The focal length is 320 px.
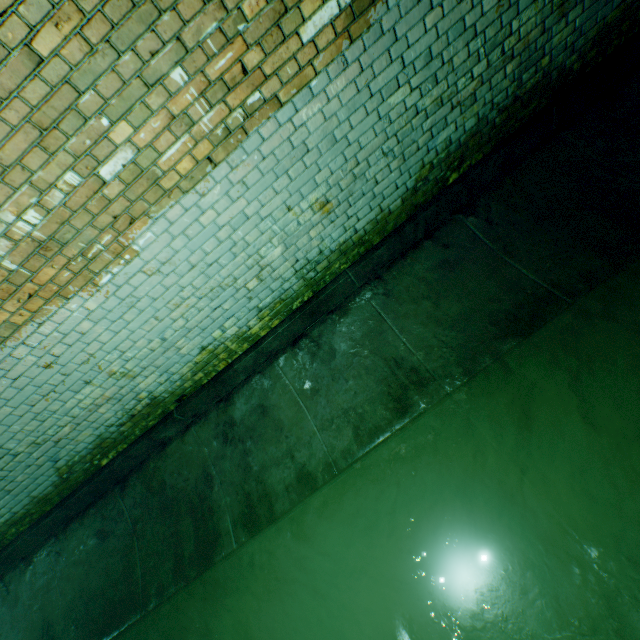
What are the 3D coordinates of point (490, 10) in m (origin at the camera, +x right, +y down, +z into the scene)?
(1.29, -2.35, 2.43)

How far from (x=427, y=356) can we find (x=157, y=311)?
99.4 inches

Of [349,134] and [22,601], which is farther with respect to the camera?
[22,601]

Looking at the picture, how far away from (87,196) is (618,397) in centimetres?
395

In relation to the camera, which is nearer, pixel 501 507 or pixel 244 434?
pixel 501 507

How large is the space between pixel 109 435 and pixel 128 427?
21cm

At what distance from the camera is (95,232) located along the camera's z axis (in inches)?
89.6

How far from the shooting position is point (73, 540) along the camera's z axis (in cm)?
389

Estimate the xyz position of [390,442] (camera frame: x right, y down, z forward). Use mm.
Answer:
(654, 1136, 2967)

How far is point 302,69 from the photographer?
2.18 m

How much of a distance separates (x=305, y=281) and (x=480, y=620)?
2921mm

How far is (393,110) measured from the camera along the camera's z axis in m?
2.60

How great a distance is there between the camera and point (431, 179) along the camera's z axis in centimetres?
316

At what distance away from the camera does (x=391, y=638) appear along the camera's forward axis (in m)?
2.27

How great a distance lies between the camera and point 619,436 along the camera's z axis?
221 centimetres

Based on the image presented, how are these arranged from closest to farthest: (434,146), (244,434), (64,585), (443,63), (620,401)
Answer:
(620,401) → (443,63) → (434,146) → (244,434) → (64,585)

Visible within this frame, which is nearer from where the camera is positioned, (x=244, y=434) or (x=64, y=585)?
(x=244, y=434)

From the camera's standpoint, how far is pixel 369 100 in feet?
8.13

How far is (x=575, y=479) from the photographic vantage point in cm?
221

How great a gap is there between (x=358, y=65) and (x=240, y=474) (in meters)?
3.82

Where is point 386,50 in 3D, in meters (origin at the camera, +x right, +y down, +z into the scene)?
(0.48, -1.95, 2.31)

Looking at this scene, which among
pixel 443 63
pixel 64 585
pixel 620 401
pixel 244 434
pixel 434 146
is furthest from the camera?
pixel 64 585

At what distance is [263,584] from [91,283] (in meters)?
2.99
